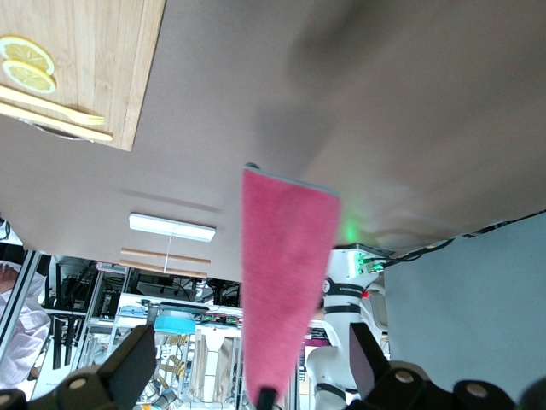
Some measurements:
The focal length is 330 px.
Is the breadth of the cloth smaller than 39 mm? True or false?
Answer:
false
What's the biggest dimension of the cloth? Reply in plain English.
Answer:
Around 193 mm, longest side.
